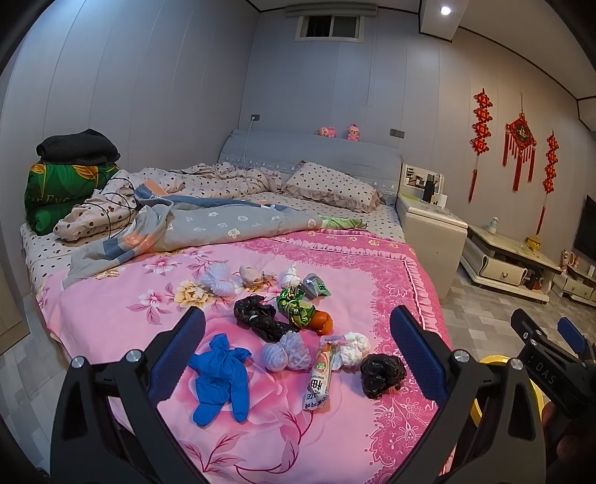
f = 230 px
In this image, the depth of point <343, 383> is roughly 1.0 feet.
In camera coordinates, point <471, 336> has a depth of 3.5 feet.
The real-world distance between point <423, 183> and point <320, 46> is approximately 6.8 feet.
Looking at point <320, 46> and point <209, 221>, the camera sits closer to point <209, 221>.
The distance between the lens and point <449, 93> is 5.7 feet.
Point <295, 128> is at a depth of 8.2 feet.
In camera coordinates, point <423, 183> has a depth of 6.5 feet.
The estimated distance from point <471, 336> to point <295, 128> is 8.8 feet.
